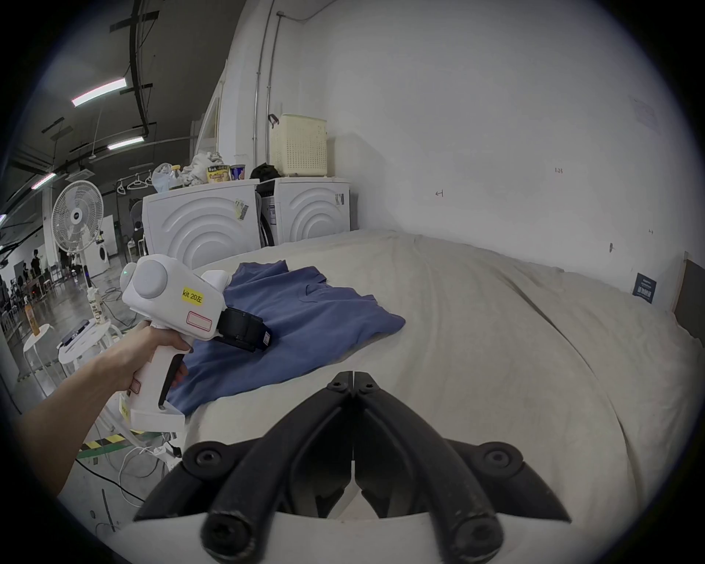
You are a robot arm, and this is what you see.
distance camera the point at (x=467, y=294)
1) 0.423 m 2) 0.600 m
1)
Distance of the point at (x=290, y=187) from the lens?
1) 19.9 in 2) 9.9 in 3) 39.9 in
3)
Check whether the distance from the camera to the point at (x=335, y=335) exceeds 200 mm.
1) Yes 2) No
1)
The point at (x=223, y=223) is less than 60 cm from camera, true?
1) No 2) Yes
1)
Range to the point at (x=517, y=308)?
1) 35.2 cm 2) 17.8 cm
1)
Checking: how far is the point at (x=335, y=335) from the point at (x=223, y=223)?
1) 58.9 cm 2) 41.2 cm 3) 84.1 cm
3)
